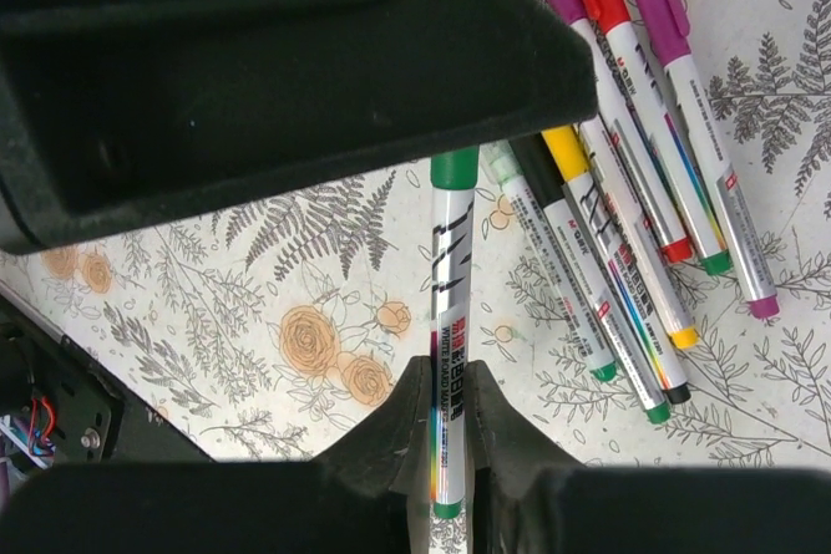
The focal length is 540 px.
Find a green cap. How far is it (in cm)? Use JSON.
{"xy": [454, 167], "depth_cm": 12.1}
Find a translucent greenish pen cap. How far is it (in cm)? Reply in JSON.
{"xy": [659, 413], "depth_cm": 21.7}
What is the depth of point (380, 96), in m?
0.081
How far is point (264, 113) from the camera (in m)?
0.077
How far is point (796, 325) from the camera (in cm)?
20.2
